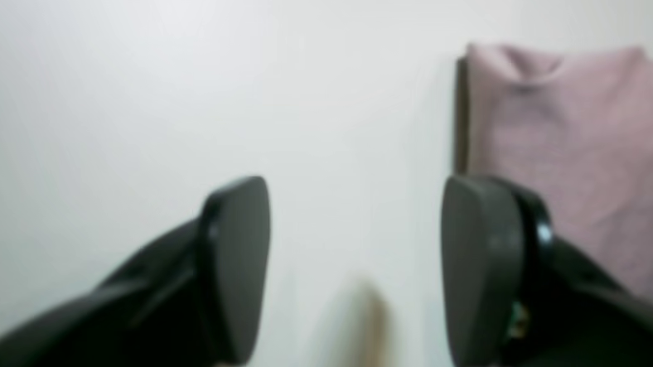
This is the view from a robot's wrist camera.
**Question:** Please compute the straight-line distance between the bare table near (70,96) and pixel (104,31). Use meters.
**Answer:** 0.021 meters

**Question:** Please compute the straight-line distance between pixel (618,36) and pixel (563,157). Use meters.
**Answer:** 0.076 meters

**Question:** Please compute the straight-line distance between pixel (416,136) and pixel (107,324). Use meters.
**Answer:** 0.126 meters

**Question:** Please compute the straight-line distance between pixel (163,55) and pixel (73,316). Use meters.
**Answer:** 0.097 meters

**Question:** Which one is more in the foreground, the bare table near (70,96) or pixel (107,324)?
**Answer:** pixel (107,324)

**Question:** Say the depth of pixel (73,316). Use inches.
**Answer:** 2.6 inches

